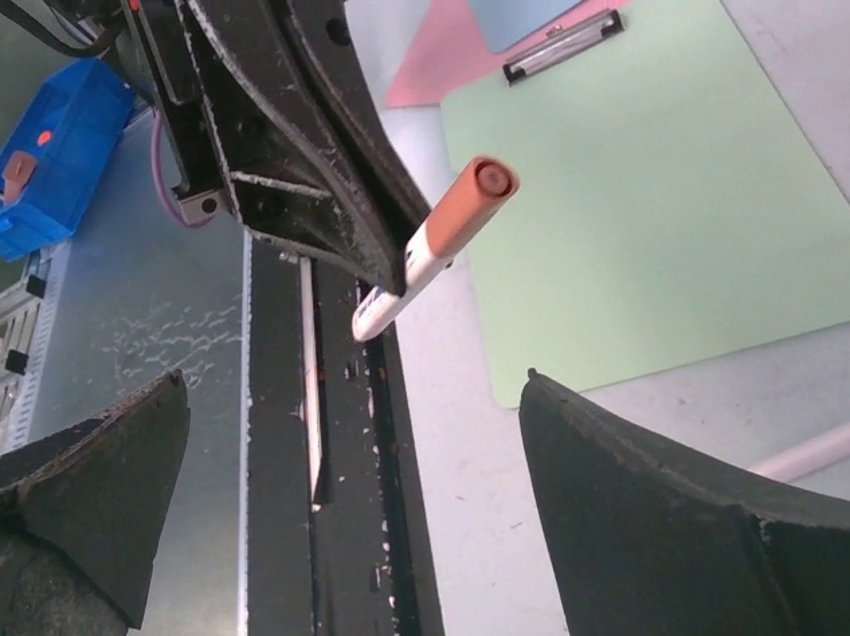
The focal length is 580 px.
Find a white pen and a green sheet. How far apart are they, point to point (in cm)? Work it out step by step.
White pen: pixel (486, 184), depth ~ 12.5 cm
Green sheet: pixel (676, 248), depth ~ 36.1 cm
Gap in the image plane ~ 17.2 cm
Depth gap = 36.1 - 12.5 = 23.6 cm
Straight-line distance = sqrt(gap in the image plane**2 + depth gap**2) = sqrt(17.2**2 + 23.6**2) = 29.2 cm
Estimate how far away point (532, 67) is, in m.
0.487
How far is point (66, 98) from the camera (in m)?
1.002
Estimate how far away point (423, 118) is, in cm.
54.1
